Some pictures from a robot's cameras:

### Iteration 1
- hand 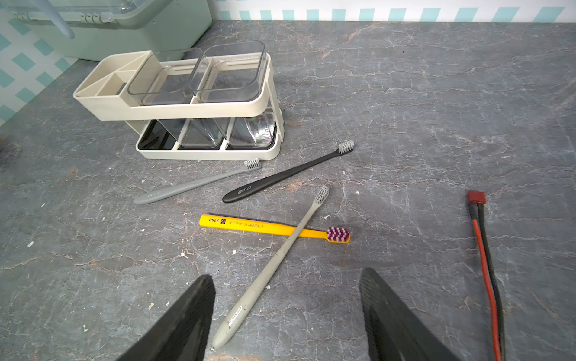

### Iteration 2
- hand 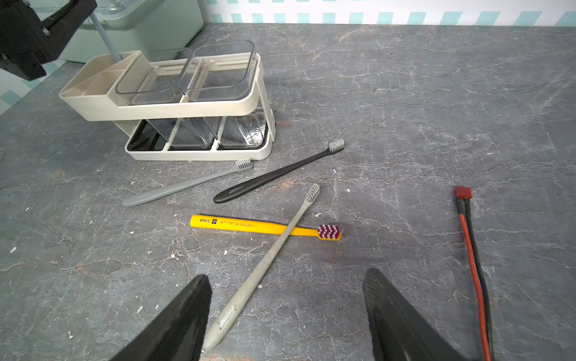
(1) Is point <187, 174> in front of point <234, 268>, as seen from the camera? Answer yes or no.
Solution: No.
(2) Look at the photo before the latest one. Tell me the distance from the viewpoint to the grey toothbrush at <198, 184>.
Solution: About 282 millimeters.
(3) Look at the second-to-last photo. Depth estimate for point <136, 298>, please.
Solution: About 227 millimeters.
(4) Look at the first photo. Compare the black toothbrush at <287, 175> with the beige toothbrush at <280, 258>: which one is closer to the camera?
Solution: The beige toothbrush.
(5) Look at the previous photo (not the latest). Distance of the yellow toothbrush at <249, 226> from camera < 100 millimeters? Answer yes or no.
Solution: No.
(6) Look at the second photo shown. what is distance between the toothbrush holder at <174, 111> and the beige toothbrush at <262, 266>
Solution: About 185 millimeters.
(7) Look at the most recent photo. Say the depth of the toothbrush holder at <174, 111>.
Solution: About 221 millimeters.
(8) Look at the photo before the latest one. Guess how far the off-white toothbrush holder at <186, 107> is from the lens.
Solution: About 219 millimeters.
